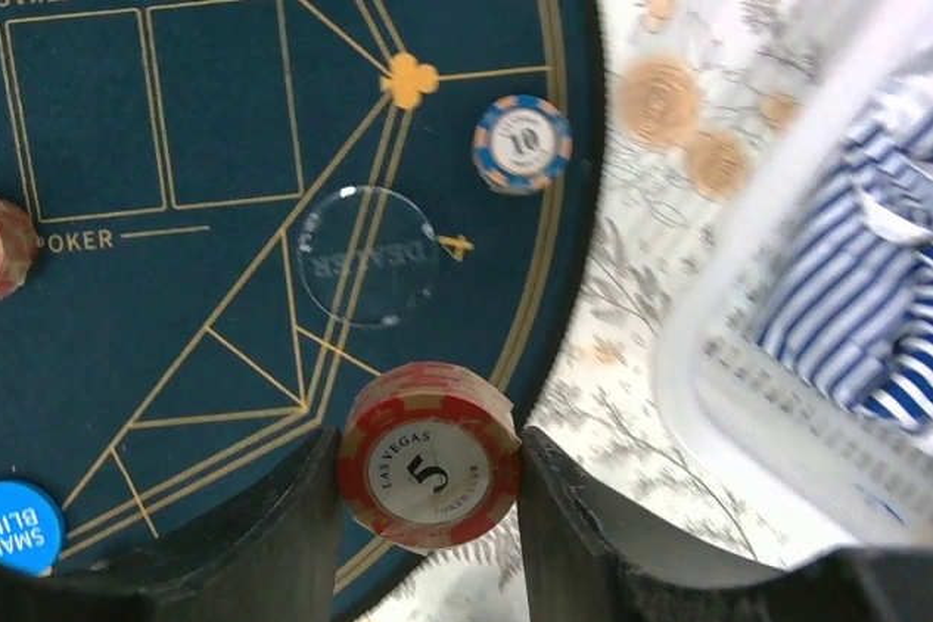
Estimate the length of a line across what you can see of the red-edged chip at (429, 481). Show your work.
Actual size ≈ 4.1 cm
Endpoints: (429, 363), (429, 549)
Apparent size = 549 - 363 = 186 px
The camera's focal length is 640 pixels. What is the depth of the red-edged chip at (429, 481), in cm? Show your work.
Distance = focal length * actual size / apparent size = 640 * 4.1 / 186 = 14.1 cm
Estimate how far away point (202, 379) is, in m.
0.301
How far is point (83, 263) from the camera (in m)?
0.293
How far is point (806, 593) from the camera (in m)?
0.038
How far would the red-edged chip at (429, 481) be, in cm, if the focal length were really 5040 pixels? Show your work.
Distance = focal length * actual size / apparent size = 5040 * 4.1 / 186 = 111.1 cm
